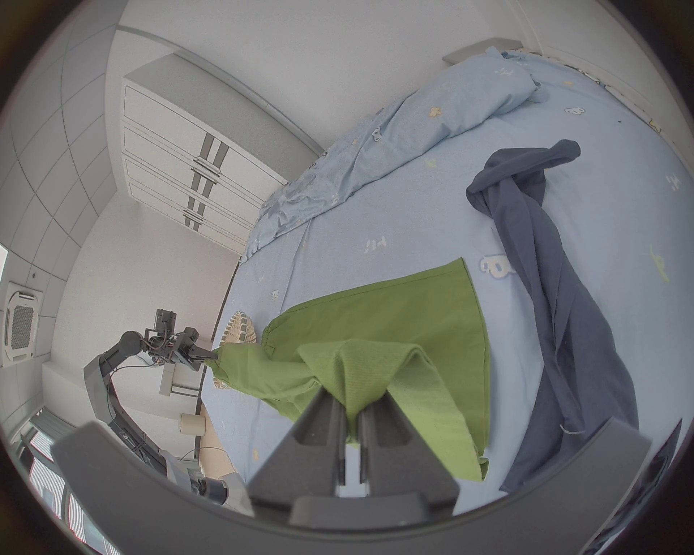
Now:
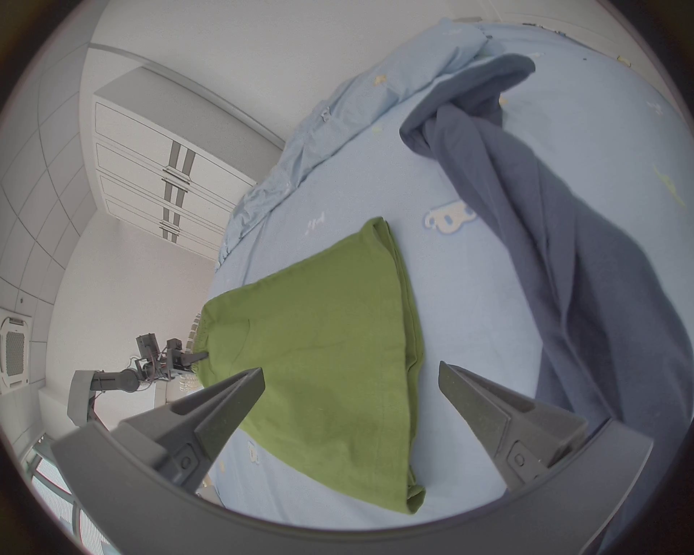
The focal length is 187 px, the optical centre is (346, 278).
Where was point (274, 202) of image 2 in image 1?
[318, 210]
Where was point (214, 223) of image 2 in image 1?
[239, 216]
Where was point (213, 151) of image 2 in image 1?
[247, 147]
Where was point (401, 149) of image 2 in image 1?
[459, 194]
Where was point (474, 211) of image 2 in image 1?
[516, 271]
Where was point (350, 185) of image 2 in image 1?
[409, 216]
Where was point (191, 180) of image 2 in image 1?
[222, 173]
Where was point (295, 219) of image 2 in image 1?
[349, 234]
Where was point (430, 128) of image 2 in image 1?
[492, 195]
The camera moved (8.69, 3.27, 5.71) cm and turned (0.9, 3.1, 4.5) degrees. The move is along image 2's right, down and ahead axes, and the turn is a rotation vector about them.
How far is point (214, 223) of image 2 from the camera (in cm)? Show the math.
In image 1: (239, 216)
Lens distortion: too large to triangulate
Estimated depth ≈ 148.5 cm
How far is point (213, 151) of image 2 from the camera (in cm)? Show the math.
In image 1: (247, 147)
Lens distortion: too large to triangulate
Estimated depth ≈ 89.1 cm
